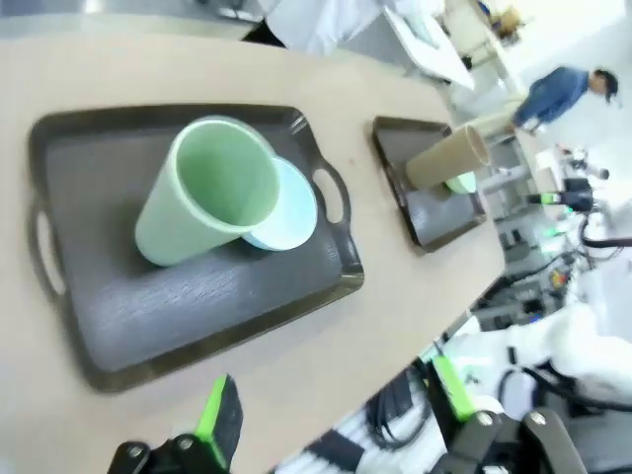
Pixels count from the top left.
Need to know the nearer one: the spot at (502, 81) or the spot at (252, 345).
the spot at (252, 345)

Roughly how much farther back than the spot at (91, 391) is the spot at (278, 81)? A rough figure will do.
about 1 ft

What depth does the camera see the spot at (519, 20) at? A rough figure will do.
about 10 ft

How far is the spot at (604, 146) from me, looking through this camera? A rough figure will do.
about 10 ft

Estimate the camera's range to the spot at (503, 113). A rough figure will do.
about 7 ft

